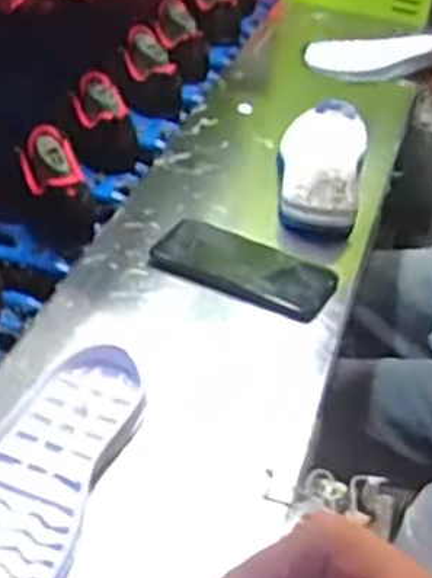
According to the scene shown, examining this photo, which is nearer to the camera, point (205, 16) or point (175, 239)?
point (175, 239)

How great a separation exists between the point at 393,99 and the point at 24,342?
59.2 centimetres

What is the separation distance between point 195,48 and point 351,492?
0.717 metres

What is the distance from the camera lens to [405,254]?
1.036 m

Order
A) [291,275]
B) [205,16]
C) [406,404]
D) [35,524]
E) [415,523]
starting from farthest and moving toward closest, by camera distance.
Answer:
[205,16] → [406,404] → [291,275] → [415,523] → [35,524]

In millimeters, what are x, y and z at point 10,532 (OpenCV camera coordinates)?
(-126, 150, 506)

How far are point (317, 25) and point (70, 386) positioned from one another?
0.929 metres

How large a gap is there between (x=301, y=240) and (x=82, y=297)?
22.3 centimetres

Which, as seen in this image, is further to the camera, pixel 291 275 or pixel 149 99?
pixel 149 99

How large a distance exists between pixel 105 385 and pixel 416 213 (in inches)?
31.39

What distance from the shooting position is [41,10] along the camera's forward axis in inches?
53.88

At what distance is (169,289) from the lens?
0.735 m

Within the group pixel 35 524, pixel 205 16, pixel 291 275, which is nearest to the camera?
pixel 35 524

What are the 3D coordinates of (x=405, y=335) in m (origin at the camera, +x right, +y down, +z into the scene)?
(0.226, 0.056, 1.014)

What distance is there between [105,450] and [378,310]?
54.6 cm

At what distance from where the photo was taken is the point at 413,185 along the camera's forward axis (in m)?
1.235

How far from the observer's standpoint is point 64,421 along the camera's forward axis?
576 millimetres

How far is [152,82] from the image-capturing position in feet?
3.425

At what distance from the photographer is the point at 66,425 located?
57.4cm

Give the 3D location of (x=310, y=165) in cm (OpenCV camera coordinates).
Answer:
(9.9, -12.9, 89.9)

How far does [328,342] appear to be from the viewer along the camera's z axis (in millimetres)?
681

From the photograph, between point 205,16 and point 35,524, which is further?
point 205,16

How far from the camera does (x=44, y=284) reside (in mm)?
811
